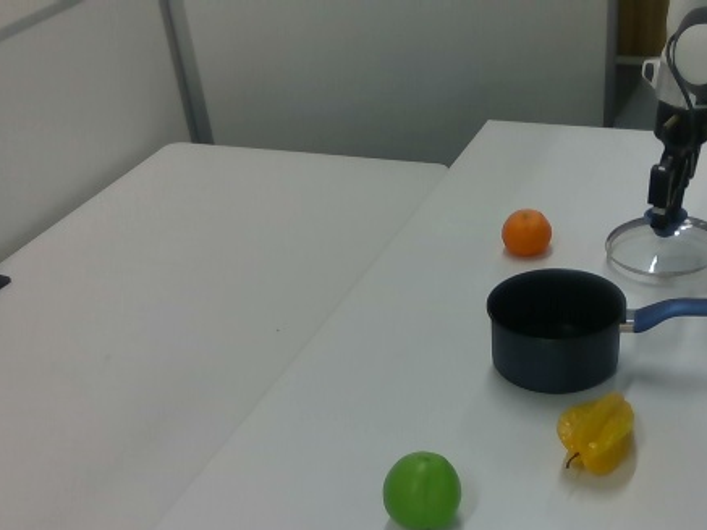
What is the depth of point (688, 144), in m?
1.307
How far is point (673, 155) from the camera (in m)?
1.318
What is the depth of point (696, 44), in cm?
111.7
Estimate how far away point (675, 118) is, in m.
1.297
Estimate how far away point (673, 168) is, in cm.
132.6
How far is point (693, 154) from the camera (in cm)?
135.3
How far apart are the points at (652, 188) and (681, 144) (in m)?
0.067
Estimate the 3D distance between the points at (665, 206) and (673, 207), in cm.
9.8
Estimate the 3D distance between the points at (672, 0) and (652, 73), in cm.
11.2
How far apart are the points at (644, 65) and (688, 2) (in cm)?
14.7
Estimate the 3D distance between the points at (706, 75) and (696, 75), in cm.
1.2
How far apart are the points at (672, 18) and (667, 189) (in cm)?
21.6
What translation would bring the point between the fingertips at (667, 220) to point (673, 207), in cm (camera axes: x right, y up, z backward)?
1.3, 2.1, -1.5
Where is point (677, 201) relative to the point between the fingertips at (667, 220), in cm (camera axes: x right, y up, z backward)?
1.6, 2.9, -0.8
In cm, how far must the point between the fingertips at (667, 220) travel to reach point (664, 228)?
3.5
